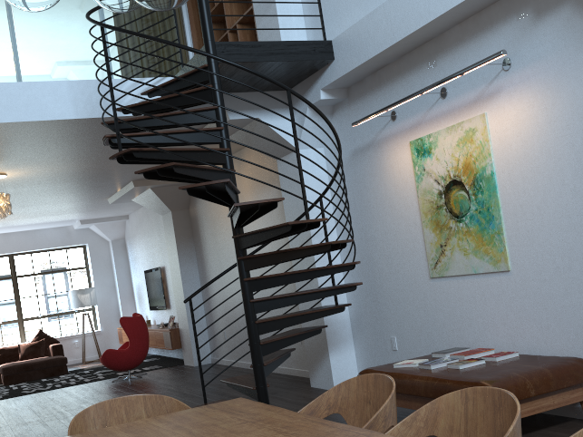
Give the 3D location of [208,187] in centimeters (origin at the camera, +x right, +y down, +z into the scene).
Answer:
(-62, -23, 611)

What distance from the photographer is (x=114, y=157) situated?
254 inches

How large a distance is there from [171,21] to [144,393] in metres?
4.99

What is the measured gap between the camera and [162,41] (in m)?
6.08

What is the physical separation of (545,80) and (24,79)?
4.65 m

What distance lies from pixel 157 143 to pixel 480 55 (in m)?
2.73

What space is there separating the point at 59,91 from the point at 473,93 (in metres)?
3.81

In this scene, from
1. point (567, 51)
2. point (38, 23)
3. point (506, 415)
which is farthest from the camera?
point (38, 23)

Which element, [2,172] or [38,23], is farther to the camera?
[2,172]

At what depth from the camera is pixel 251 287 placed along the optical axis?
6861 millimetres

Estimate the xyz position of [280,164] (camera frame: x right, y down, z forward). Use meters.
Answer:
(-0.12, -0.59, 8.89)

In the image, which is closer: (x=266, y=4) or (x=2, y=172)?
(x=266, y=4)

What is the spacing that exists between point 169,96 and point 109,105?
0.54m

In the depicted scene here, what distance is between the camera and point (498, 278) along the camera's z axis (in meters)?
6.06

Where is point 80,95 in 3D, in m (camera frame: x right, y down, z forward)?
(-1.95, -1.13, 7.63)

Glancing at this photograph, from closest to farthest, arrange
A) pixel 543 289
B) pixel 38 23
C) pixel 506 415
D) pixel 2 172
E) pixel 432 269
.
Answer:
pixel 506 415
pixel 543 289
pixel 432 269
pixel 38 23
pixel 2 172

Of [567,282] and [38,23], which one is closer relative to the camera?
[567,282]

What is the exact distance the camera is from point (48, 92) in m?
7.52

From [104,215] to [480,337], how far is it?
11733 mm

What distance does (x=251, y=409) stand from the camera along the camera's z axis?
135 inches

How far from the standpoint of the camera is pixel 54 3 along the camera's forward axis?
2878 millimetres

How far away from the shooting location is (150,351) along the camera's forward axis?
1709 centimetres

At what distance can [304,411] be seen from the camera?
3.47 m
